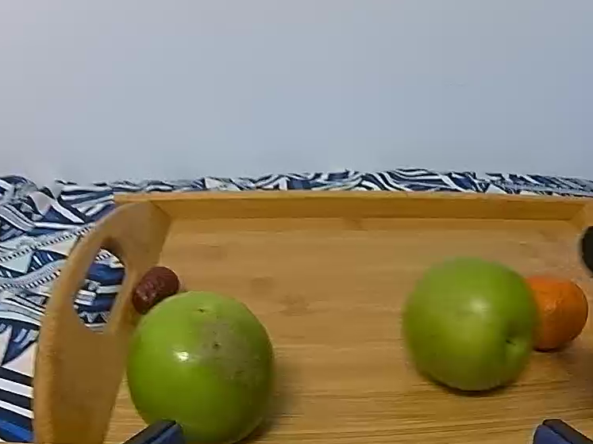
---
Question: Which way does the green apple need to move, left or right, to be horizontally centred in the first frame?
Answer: left

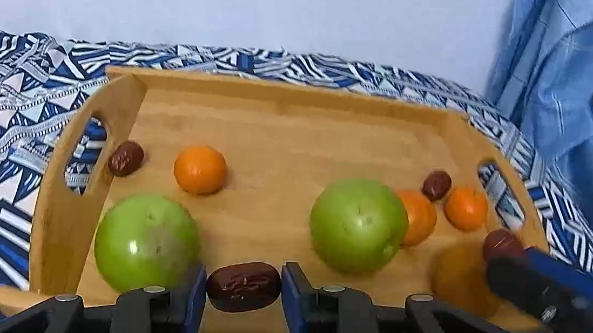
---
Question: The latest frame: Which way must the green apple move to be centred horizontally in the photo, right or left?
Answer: right

